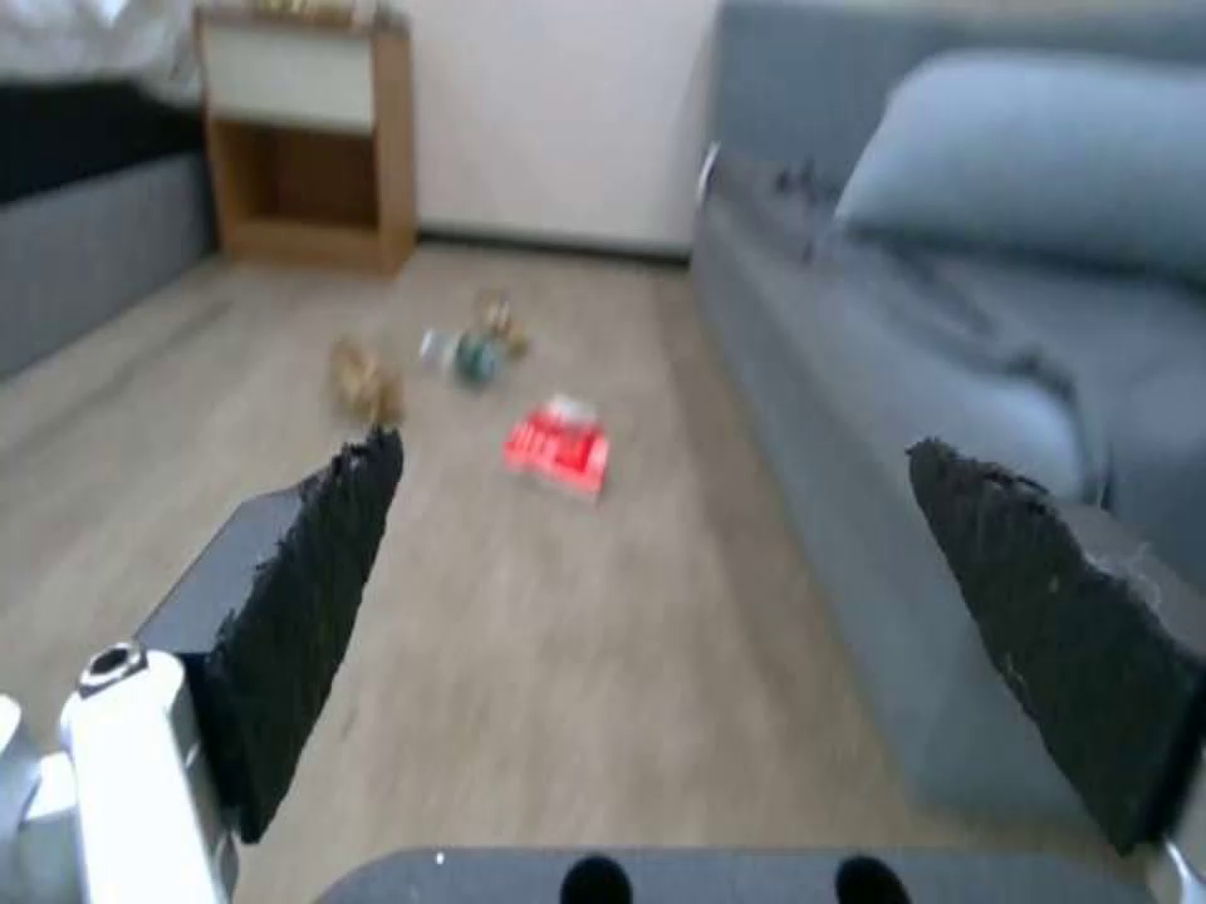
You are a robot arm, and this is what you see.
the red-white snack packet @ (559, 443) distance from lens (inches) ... 36.6
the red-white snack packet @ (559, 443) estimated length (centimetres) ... 15.2
